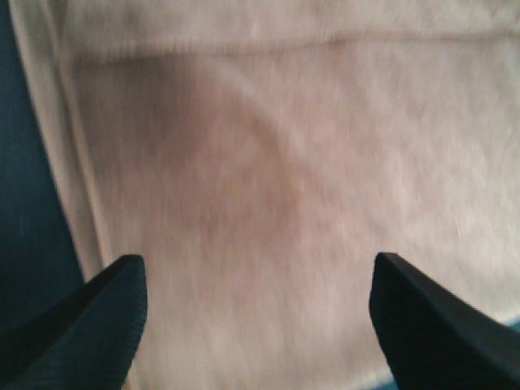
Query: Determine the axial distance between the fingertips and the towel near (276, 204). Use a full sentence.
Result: In the pointing direction, the distance still to close between the jaws and the towel near (276, 204) is 0.086 metres.
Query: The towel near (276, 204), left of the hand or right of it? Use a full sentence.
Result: Aligning the TCP with the towel near (276, 204) requires a shift to the right.
